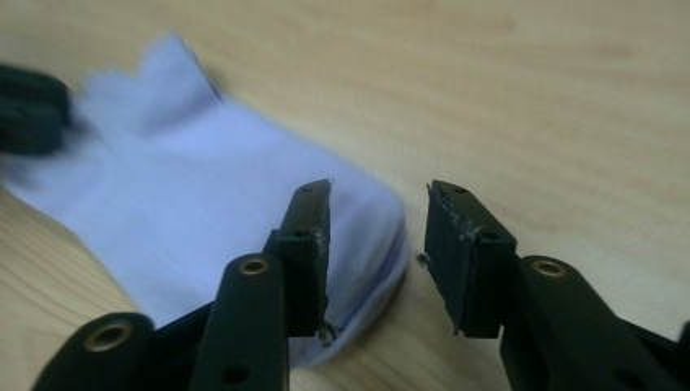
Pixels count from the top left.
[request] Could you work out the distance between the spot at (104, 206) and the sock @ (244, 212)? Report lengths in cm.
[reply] 6.9
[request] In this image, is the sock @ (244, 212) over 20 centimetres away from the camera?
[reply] no
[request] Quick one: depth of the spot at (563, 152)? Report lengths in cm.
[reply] 13.7
